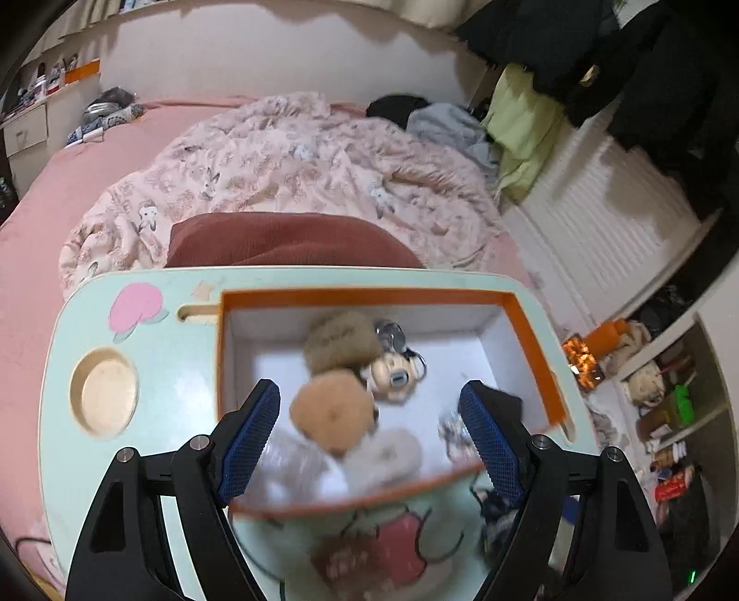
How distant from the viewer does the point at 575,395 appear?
274mm

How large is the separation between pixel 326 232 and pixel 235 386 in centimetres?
19.2

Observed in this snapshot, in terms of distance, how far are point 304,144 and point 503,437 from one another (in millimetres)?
591

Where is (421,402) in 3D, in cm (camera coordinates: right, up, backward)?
(4.3, -7.3, -21.5)

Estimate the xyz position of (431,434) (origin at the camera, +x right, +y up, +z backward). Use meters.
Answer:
(0.049, -0.096, -0.201)

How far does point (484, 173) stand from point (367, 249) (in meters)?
0.927

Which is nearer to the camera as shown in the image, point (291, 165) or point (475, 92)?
point (291, 165)

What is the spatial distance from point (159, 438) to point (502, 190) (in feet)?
3.827

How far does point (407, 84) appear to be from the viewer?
100.4 cm

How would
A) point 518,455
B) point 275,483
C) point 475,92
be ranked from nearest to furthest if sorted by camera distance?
point 518,455, point 275,483, point 475,92

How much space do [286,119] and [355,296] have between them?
3.046 ft

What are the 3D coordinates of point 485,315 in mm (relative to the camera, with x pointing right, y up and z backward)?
(110, -5, -251)

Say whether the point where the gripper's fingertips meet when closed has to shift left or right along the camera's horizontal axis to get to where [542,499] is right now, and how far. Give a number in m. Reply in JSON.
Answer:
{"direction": "right", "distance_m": 0.043}

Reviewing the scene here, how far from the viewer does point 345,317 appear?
197 millimetres

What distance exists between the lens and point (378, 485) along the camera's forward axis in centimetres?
16.7

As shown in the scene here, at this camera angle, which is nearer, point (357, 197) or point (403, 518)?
point (403, 518)

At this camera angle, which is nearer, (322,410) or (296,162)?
(322,410)

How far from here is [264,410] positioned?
0.305 feet

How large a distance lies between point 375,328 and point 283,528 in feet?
0.514

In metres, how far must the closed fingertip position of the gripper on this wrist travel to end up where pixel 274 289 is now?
0.080

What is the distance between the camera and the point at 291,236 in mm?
288

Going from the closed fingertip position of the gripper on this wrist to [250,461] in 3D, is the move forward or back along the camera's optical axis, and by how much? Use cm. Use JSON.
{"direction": "back", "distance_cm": 5.4}

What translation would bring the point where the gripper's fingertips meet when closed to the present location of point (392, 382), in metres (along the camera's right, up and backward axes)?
(0.017, -0.015, -0.061)

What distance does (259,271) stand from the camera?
0.238 meters

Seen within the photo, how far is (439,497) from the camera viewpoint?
0.173 m

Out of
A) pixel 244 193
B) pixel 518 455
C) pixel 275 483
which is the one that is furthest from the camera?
pixel 244 193

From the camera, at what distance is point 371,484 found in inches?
6.55
